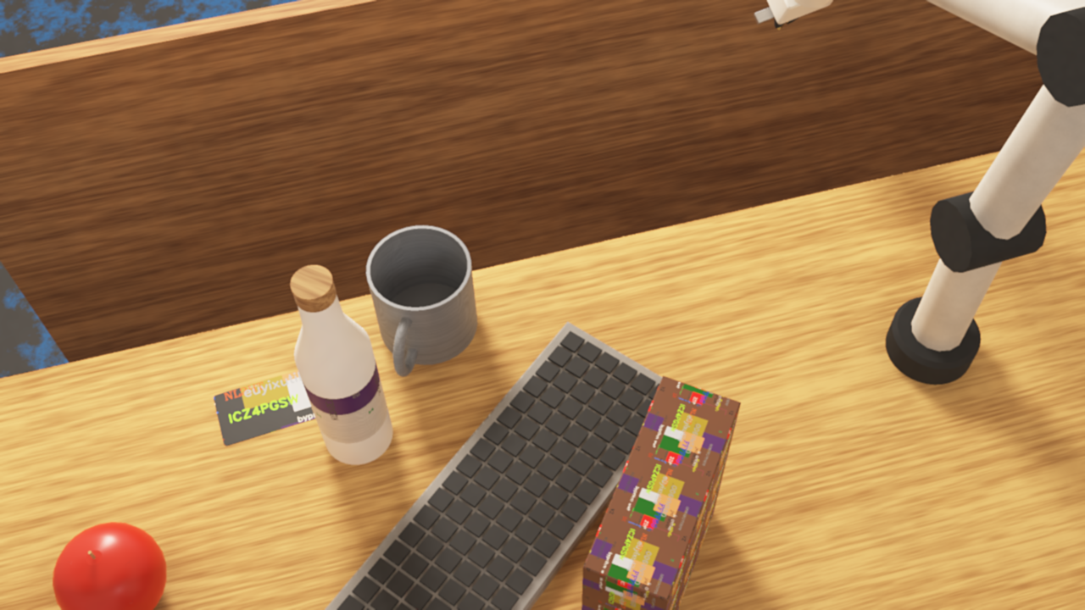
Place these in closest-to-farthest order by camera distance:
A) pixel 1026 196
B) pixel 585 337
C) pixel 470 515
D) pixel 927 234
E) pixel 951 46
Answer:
pixel 1026 196 < pixel 470 515 < pixel 585 337 < pixel 927 234 < pixel 951 46

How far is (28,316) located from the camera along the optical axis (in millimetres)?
2068

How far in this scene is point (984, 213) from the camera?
0.88 meters

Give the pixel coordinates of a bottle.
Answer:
[339,372]

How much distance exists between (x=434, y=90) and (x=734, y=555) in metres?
0.60

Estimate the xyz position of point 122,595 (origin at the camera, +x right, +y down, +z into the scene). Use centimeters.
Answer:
(-31.6, 21.9, 88.8)

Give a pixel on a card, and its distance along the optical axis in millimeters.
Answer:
[263,407], 1048 millimeters

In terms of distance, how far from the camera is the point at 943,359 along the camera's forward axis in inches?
40.34

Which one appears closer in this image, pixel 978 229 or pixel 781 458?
pixel 978 229

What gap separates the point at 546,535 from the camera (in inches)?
37.75

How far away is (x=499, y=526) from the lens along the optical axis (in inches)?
38.08

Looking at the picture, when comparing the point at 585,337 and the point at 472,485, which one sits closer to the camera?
the point at 472,485

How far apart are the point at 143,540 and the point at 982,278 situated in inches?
27.24

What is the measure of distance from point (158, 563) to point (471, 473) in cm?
25.8

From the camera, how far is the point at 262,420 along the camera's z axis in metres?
1.04

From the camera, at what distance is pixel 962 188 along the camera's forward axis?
1.18m

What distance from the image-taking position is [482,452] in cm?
100.2

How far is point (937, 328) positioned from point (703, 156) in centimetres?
54.0

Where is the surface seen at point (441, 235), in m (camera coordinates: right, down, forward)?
(-0.090, -0.062, 1.049)
